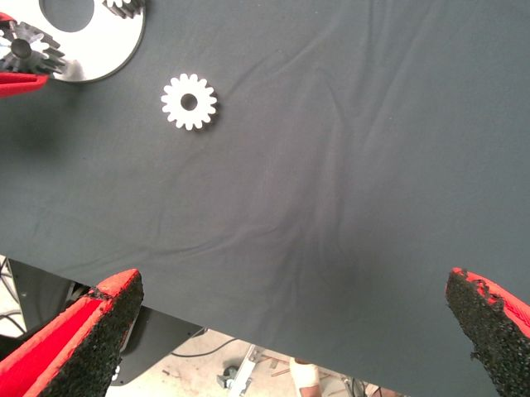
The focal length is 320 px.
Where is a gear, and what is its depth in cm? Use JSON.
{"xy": [188, 101], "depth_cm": 31.7}
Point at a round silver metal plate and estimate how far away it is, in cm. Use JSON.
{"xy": [96, 50], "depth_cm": 30.5}
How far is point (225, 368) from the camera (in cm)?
146.3
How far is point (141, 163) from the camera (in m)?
0.337
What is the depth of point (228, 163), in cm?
34.5
